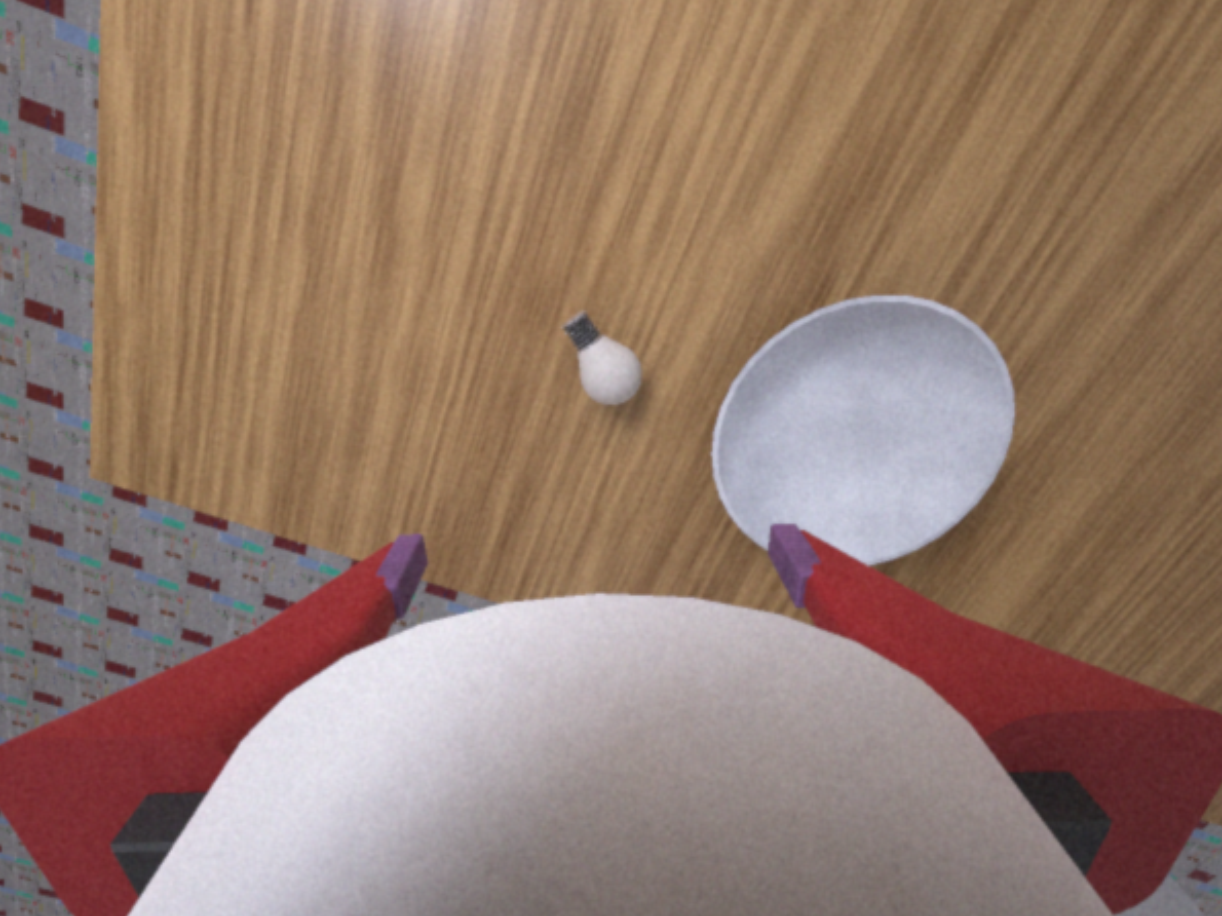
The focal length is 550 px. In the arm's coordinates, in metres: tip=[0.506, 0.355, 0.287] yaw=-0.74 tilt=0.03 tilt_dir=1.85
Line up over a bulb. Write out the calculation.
Bulb: pixel (602, 362)
Going straight down, the gripper lands at: (600, 351)
Offset right in the image ≈ 0.002 m
Offset up in the image ≈ -0.005 m
Image right, in the arm's axes = (cos(yaw), sin(yaw)) = (cos(-0.74), sin(-0.74)) = (0.738, -0.674)
Image up, in the arm's axes = (-sin(yaw), cos(yaw)) = (0.674, 0.738)
Move = offset right × image right + offset up × image up = 0.002 × (0.738, -0.674) + (-0.005) × (0.674, 0.738) = (-0.002, -0.005) m
Target = tip + move = (0.506, 0.355) + (-0.002, -0.005) = (0.504, 0.350) m
Distance to move = √((-0.002)² + (-0.005)²) = 0.005 m
Lined up before the move (within 0.02 m)? 0.005 < 0.02, so yes
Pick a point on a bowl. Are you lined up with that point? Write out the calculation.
Bowl: pixel (865, 426)
Going straight down, the gripper lands at: (600, 351)
Offset right in the image ≈ 0.159 m
Offset up in the image ≈ -0.055 m
Image right, in the arm's axes = (cos(yaw), sin(yaw)) = (cos(-0.74), sin(-0.74)) = (0.738, -0.674)
Image up, in the arm's axes = (-sin(yaw), cos(yaw)) = (0.674, 0.738)
Move = offset right × image right + offset up × image up = 0.159 × (0.738, -0.674) + (-0.055) × (0.674, 0.738) = (0.080, -0.148) m
Target = tip + move = (0.506, 0.355) + (0.080, -0.148) = (0.586, 0.207) m
Distance to move = √(0.080² + (-0.148)²) = 0.168 m
Lined up (within 0.02 m)? 0.168 ≥ 0.02, so no
